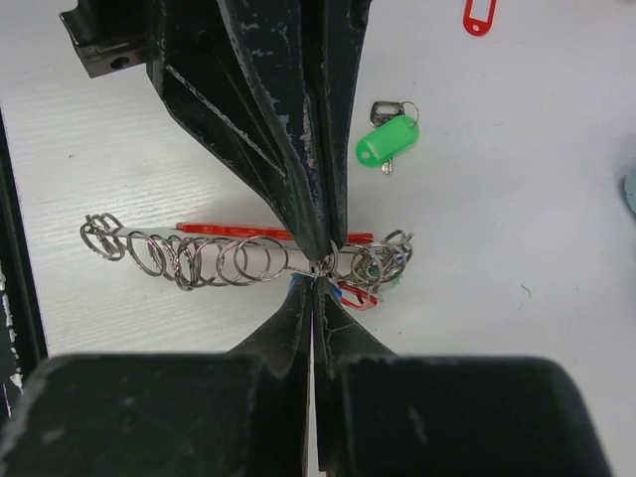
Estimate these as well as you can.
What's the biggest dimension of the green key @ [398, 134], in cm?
Around 4.8cm.
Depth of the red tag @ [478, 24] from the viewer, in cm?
Around 29.1cm.
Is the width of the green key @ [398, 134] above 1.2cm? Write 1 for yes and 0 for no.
1
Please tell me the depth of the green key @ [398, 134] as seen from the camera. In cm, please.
Around 26.1cm.
